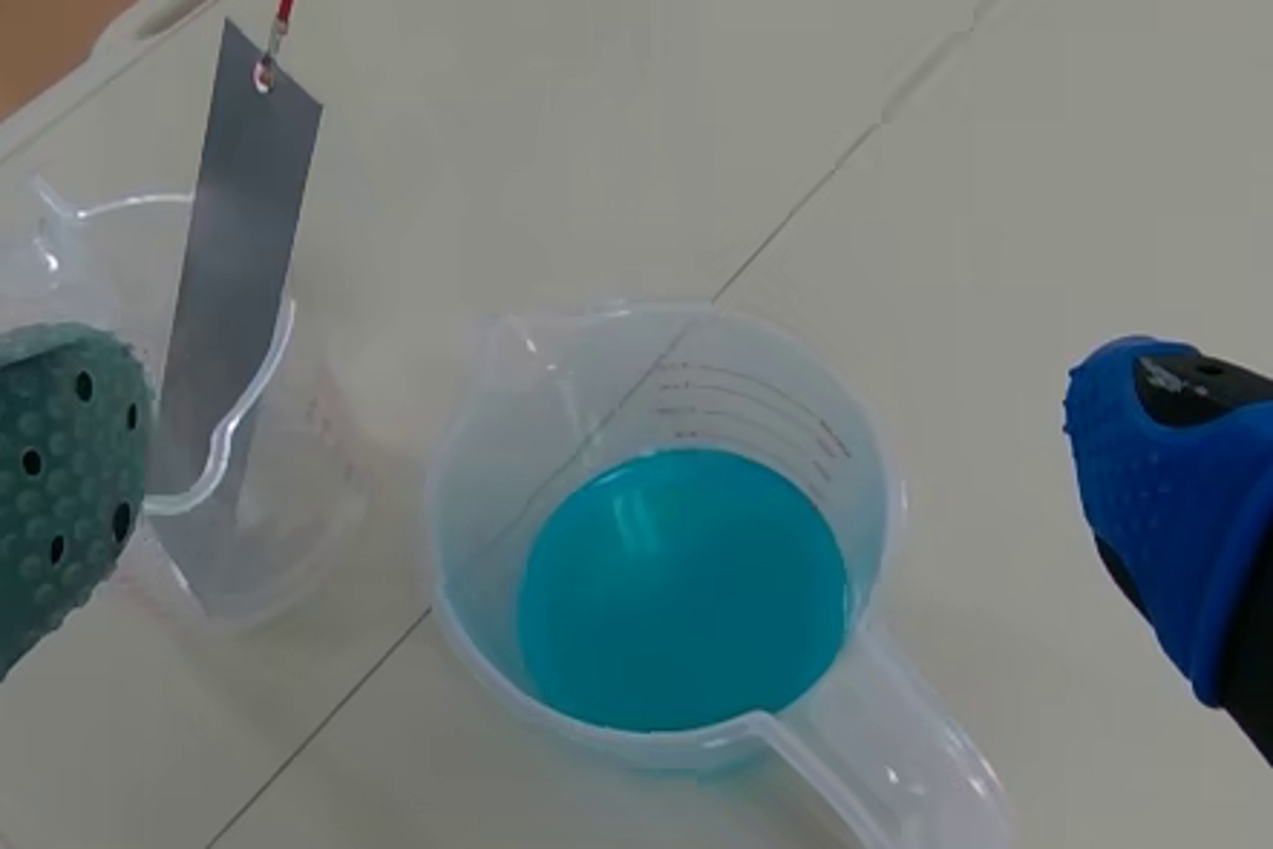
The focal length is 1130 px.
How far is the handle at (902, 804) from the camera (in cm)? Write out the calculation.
Physical span: about 2.6 cm
Endpoints: (860, 836), (976, 750)
Apparent span = sqrt((976 - 860)^2 + (836 - 750)^2) = 144 px
Depth = focal length * physical span / apparent span = 1130 * 2.6 / 144 = 20.4 cm
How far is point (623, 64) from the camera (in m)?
0.41
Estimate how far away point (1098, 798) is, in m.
0.27
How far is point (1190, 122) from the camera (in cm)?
36.9
